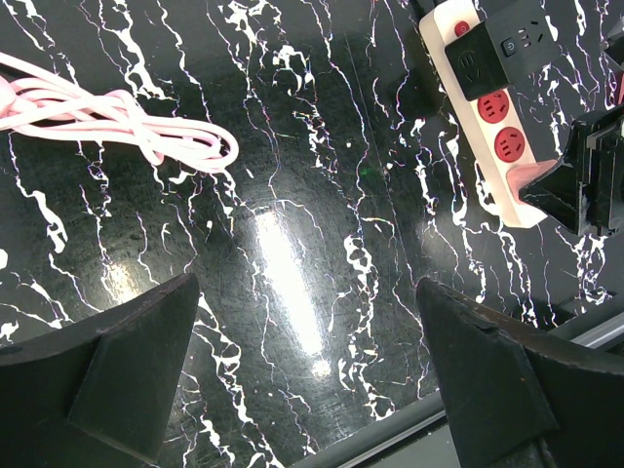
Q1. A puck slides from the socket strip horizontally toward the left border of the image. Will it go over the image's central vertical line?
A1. yes

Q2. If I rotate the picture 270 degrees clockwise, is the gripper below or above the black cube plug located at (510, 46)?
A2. below

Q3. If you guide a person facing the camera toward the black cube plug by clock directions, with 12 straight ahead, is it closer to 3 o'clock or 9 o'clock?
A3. 9 o'clock

